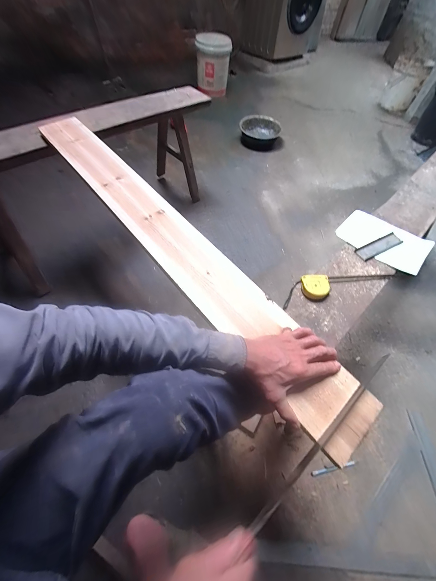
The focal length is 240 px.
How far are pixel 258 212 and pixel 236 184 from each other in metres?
0.27

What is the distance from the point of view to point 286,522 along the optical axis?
2.213 feet

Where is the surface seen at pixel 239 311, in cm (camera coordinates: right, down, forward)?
(4.4, 4.2, 48.3)

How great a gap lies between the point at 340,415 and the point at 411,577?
65.9 cm

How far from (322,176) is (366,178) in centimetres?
31.4

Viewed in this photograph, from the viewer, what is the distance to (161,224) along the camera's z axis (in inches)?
23.44

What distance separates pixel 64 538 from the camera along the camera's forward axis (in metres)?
0.28

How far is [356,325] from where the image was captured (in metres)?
1.02

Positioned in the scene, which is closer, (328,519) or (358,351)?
(328,519)

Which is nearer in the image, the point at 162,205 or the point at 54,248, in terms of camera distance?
the point at 162,205

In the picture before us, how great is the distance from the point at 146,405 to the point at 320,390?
0.29 m

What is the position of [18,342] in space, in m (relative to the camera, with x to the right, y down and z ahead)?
(-0.191, 0.050, 0.229)

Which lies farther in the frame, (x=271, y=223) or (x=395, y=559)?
(x=271, y=223)

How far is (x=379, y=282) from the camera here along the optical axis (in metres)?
0.56

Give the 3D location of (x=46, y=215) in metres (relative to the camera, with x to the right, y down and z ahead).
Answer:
(-0.883, -0.386, 1.229)

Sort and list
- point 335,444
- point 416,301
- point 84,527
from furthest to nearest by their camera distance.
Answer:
point 416,301
point 335,444
point 84,527

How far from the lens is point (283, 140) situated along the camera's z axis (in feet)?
6.04

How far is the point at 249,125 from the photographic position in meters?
1.94

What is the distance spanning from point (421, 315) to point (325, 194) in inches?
34.13

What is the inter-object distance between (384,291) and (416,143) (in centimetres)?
157.2

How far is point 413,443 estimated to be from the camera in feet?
2.60

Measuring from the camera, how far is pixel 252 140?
72.41 inches

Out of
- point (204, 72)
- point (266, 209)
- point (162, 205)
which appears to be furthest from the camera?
point (204, 72)
